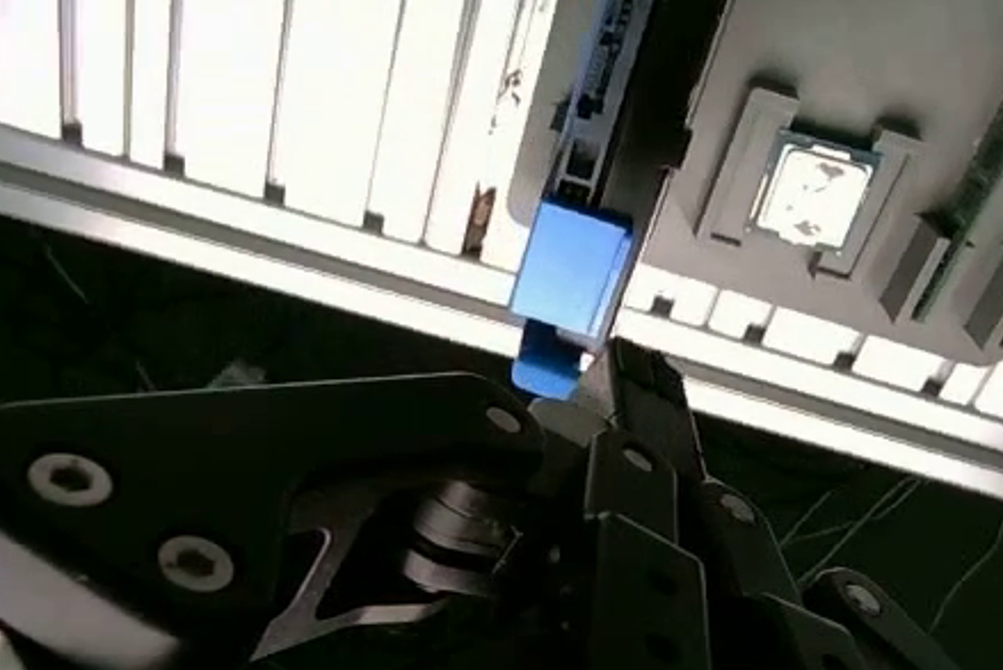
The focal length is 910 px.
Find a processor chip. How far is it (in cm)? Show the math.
Location: (816, 186)
Opposite edges: (796, 242), (829, 145)
Apparent span = √((829 − 796)² + (242 − 145)²) = 102 px
True span ≈ 3.5 cm
Depth = focal length × true span / apparent span = 910 × 3.5 / 102 = 31.2 cm
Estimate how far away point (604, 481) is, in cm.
11.4
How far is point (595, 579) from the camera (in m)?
0.09
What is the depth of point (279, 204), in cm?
35.6
